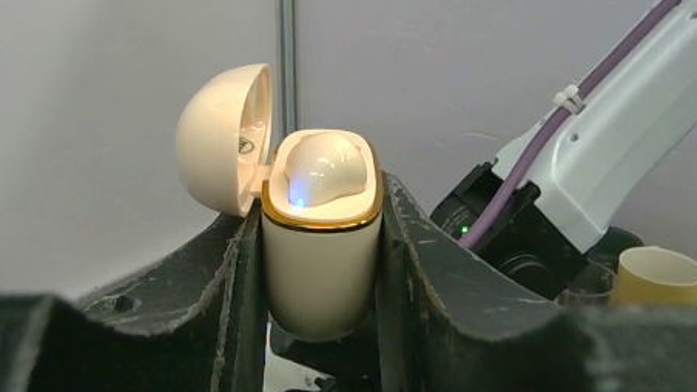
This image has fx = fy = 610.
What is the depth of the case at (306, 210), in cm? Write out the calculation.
True size ≈ 5.1 cm
Opposite edges: (217, 77), (371, 305)
Size in the image = √((371 − 217)² + (305 − 77)²) = 275 px
Distance = focal length × true size ÷ size in the image = 610 × 5.1 ÷ 275 = 11.3 cm
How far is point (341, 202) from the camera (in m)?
0.106
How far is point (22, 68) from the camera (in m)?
0.704
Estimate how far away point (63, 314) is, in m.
0.035
